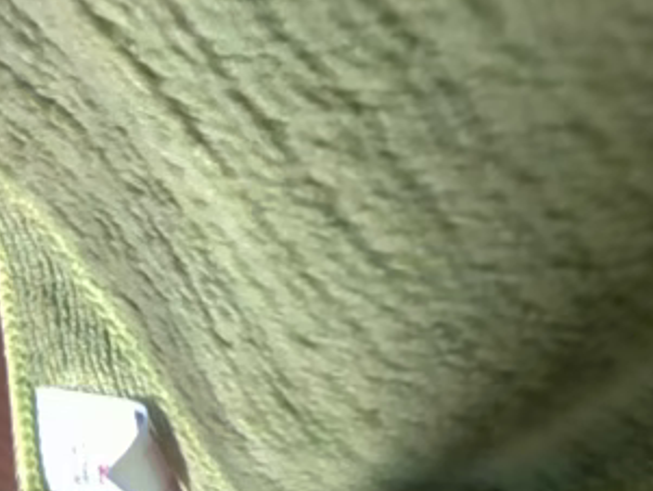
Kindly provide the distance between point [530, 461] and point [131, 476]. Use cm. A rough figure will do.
8 cm
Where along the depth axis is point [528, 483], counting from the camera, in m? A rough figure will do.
0.09 m
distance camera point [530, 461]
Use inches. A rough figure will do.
3 in
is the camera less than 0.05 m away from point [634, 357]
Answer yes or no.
no
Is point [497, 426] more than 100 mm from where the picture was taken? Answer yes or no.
no
